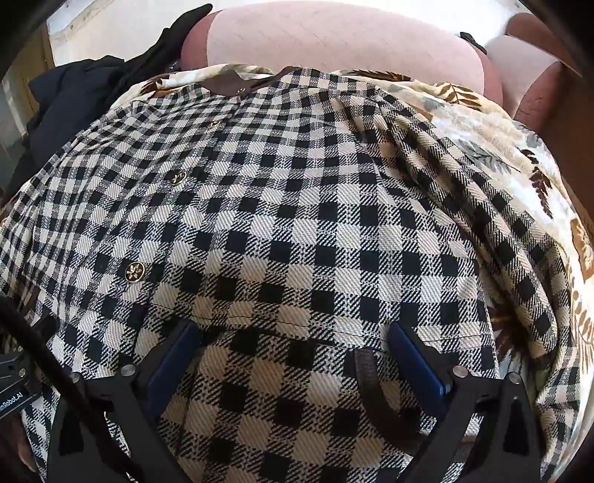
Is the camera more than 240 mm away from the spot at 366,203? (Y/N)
N
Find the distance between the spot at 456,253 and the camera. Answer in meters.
about 0.116 m
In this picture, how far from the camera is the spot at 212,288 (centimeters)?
about 11.9 cm
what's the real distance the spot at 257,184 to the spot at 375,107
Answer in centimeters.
about 13.9 cm
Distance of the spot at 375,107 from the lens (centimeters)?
about 17.5 cm
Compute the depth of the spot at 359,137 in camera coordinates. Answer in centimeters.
about 19.0 cm
